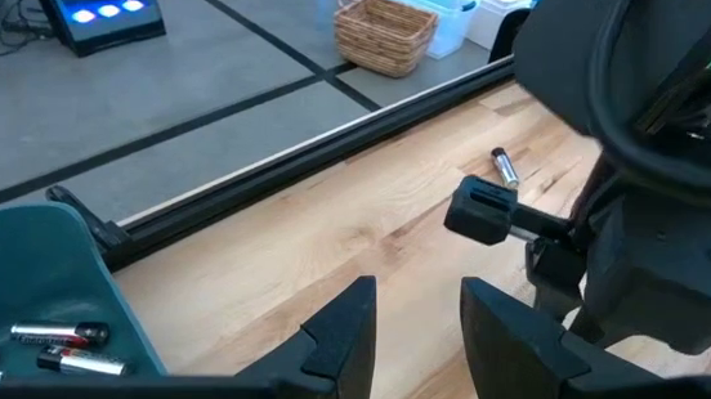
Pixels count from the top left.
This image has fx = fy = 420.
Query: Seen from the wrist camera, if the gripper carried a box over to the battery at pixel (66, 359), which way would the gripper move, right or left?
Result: left
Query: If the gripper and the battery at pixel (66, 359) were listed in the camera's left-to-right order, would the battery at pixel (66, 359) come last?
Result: no
